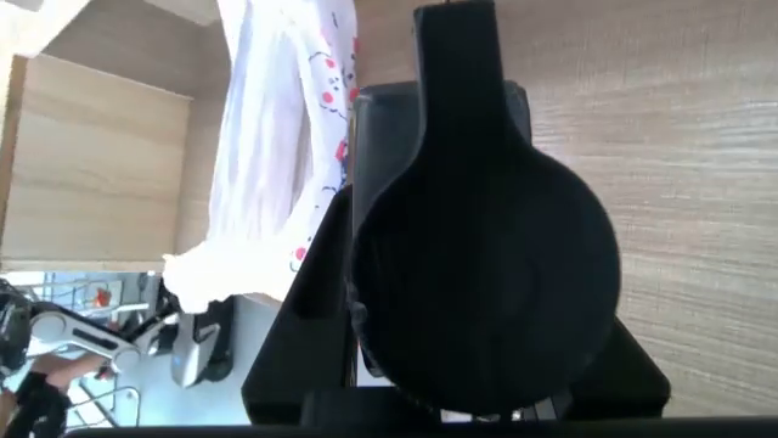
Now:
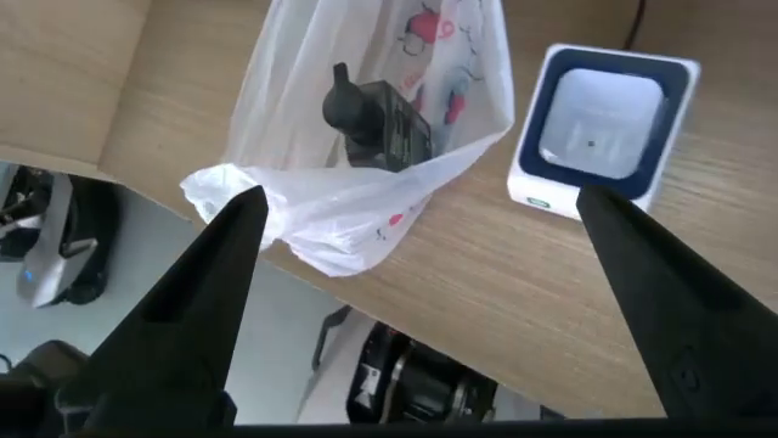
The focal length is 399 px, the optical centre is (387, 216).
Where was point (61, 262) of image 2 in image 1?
[196, 347]
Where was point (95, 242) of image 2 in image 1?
[218, 326]
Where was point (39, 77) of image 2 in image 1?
[123, 210]
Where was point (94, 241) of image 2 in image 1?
[217, 326]
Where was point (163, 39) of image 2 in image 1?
[197, 159]
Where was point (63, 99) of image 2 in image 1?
[141, 220]
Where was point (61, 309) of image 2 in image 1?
[203, 387]
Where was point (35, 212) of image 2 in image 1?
[175, 310]
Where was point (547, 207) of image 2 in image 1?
hidden
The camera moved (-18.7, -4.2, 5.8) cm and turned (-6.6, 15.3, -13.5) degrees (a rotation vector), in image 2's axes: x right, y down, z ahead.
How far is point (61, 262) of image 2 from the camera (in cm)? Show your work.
Same point in image 1: (196, 347)
Lens distortion: small
With the camera's turn undone = (196, 347) rotated by (6.6, -15.3, 13.5) degrees = (24, 249)
Parallax in x = 24 − 61 = -37 px
Pixels from centre = 24 − 387 = -363 px
Depth = (focal length × move right − pixels from centre × move ahead) / parallax = (399 × (-18.7) − (-363) × 5.8) / (-37) = (-7461.3 − (-2105.4)) / (-37) = -5355.9 / (-37) = 144.8 cm
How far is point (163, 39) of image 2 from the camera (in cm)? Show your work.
Same point in image 1: (197, 159)
Lens distortion: small
With the camera's turn undone = (197, 159) rotated by (6.6, -15.3, 13.5) degrees = (65, 28)
Parallax in x = 65 − 163 = -98 px
Pixels from centre = 65 − 387 = -322 px
Depth = (focal length × move right − pixels from centre × move ahead) / parallax = (399 × (-18.7) − (-322) × 5.8) / (-98) = (-7461.3 − (-1867.6)) / (-98) = -5593.7 / (-98) = 57.1 cm
